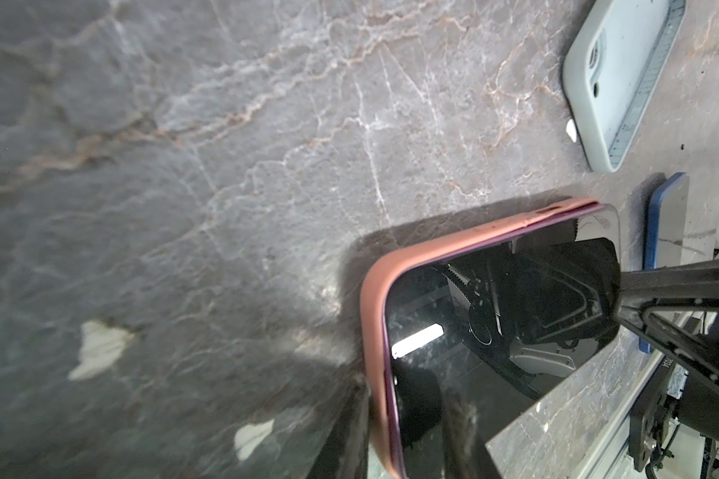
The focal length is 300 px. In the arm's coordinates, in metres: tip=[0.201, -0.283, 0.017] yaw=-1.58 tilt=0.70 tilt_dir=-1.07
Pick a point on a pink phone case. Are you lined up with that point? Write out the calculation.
Pink phone case: pixel (376, 318)
Spot straight below the gripper: (400, 401)
Offset right in the image ≈ -0.008 m
Offset up in the image ≈ 0.029 m
Image right, in the arm's axes = (cos(yaw), sin(yaw)) = (cos(-1.58), sin(-1.58)) = (-0.009, -1.000)
Image up, in the arm's axes = (-sin(yaw), cos(yaw)) = (1.000, -0.009)
Move = offset right × image right + offset up × image up = -0.008 × (-0.009, -1.000) + 0.029 × (1.000, -0.009) = (0.029, 0.008) m
Target = tip + move = (0.201, -0.283) + (0.029, 0.008) = (0.230, -0.275) m
Length of the move = √(0.029² + 0.008²) = 0.030 m
Lined up (within 0.02 m)? 0.030 ≥ 0.02, so no
